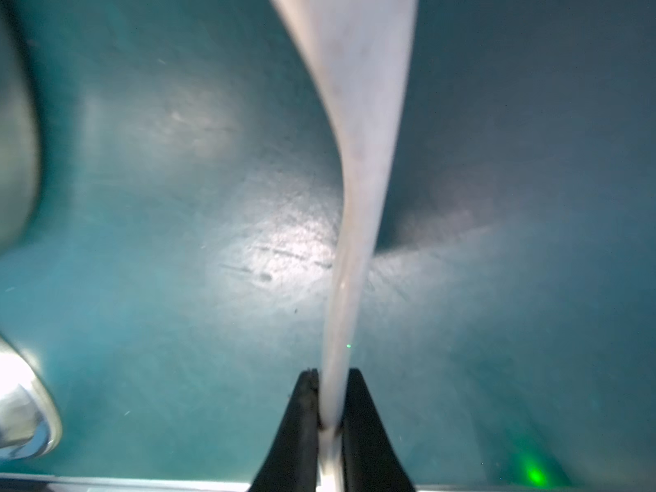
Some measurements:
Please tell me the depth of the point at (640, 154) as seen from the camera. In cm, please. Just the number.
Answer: 10
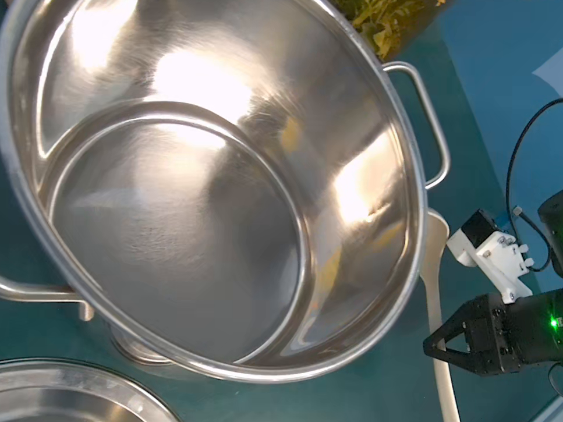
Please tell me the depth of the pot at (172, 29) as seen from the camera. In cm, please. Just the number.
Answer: 31
